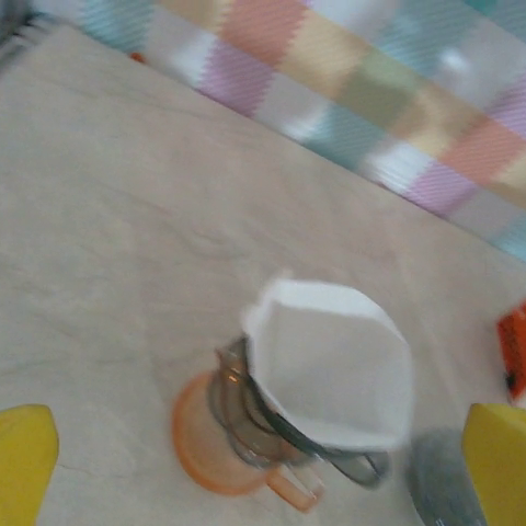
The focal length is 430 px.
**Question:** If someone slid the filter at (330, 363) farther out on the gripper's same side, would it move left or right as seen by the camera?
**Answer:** right

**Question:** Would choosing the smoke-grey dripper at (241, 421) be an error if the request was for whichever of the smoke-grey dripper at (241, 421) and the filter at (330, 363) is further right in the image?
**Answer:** yes

